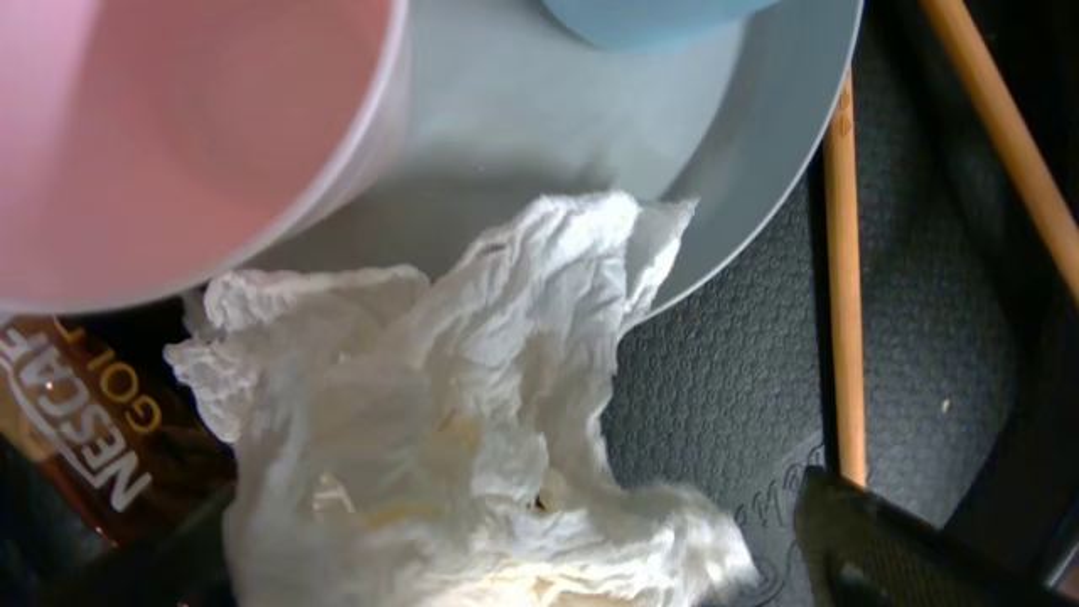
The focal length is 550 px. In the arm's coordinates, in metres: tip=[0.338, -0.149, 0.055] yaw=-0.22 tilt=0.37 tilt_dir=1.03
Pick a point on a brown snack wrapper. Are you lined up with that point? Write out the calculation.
Brown snack wrapper: at (76, 420)
Going straight down, the gripper lands at: (512, 401)
Error right in the image ≈ -0.086 m
Error up in the image ≈ 0.010 m (measured in the arm's xy plane; from this camera angle, the point appears below the landing spot)
Image right, in the arm's axes = (cos(yaw), sin(yaw)) = (cos(-0.22), sin(-0.22)) = (0.976, -0.218)
Image up, in the arm's axes = (-sin(yaw), cos(yaw)) = (0.218, 0.976)
Move = error right * image right + error up * image up = -0.086 * (0.976, -0.218) + 0.010 * (0.218, 0.976) = (-0.082, 0.029) m
Target = tip + move = (0.338, -0.149) + (-0.082, 0.029) = (0.256, -0.120) m
Distance to move = sqrt((-0.082)^2 + 0.029^2) = 0.087 m
Lined up (within 0.02 m)? 0.087 >= 0.02, so no
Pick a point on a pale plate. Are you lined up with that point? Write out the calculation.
Pale plate: at (676, 152)
Going straight down, the gripper lands at: (512, 401)
Error right in the image ≈ 0.044 m
Error up in the image ≈ 0.069 m
Image right, in the arm's axes = (cos(yaw), sin(yaw)) = (cos(-0.22), sin(-0.22)) = (0.976, -0.218)
Image up, in the arm's axes = (-sin(yaw), cos(yaw)) = (0.218, 0.976)
Move = error right * image right + error up * image up = 0.044 * (0.976, -0.218) + 0.069 * (0.218, 0.976) = (0.058, 0.058) m
Target = tip + move = (0.338, -0.149) + (0.058, 0.058) = (0.396, -0.091) m
Distance to move = sqrt(0.058^2 + 0.058^2) = 0.082 m
Lined up (within 0.02 m)? 0.082 >= 0.02, so no
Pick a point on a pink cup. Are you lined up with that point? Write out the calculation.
Pink cup: at (169, 117)
Going straight down, the gripper lands at: (512, 401)
Error right in the image ≈ -0.076 m
Error up in the image ≈ 0.071 m
Image right, in the arm's axes = (cos(yaw), sin(yaw)) = (cos(-0.22), sin(-0.22)) = (0.976, -0.218)
Image up, in the arm's axes = (-sin(yaw), cos(yaw)) = (0.218, 0.976)
Move = error right * image right + error up * image up = -0.076 * (0.976, -0.218) + 0.071 * (0.218, 0.976) = (-0.059, 0.086) m
Target = tip + move = (0.338, -0.149) + (-0.059, 0.086) = (0.279, -0.063) m
Distance to move = sqrt((-0.059)^2 + 0.086^2) = 0.104 m
Lined up (within 0.02 m)? 0.104 >= 0.02, so no
